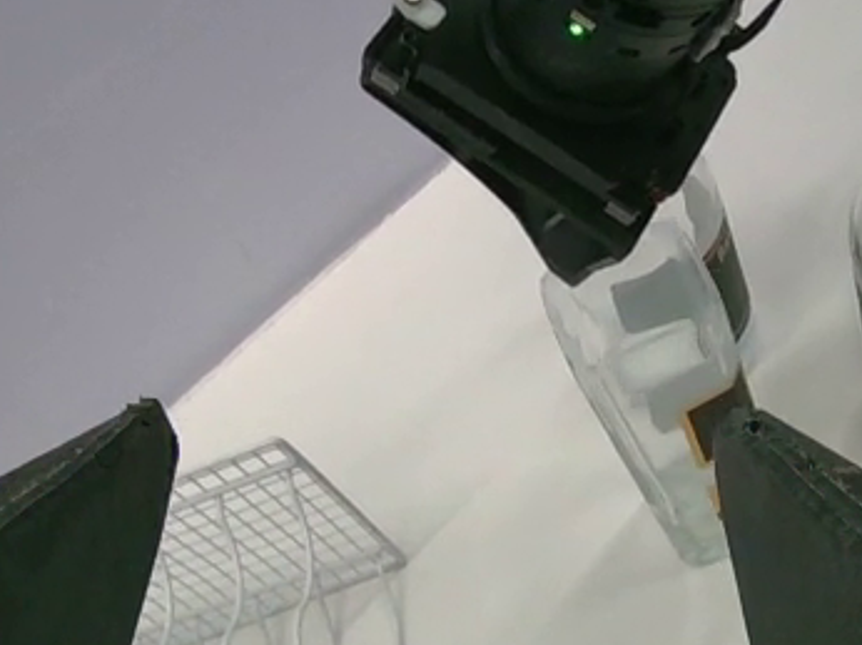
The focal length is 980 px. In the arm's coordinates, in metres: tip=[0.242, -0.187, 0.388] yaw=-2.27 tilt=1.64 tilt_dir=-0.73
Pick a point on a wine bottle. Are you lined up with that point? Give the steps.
Wine bottle: pixel (661, 412)
Going straight down, the gripper lands: below the image
Error right in the image ≈ -0.001 m
Error up in the image ≈ 0.164 m
Image right, in the arm's axes = (cos(yaw), sin(yaw)) = (cos(-2.27), sin(-2.27)) = (-0.644, -0.765)
Image up, in the arm's axes = (-sin(yaw), cos(yaw)) = (0.765, -0.644)
Move = error right × image right + error up × image up = -0.001 × (-0.644, -0.765) + 0.164 × (0.765, -0.644) = (0.126, -0.105) m
Goal = tip + move = (0.242, -0.187) + (0.126, -0.105) = (0.368, -0.292) m
Distance to move = √(0.126² + (-0.105)²) = 0.164 m
Lined up (within 0.02 m)? 0.164 ≥ 0.02, so no
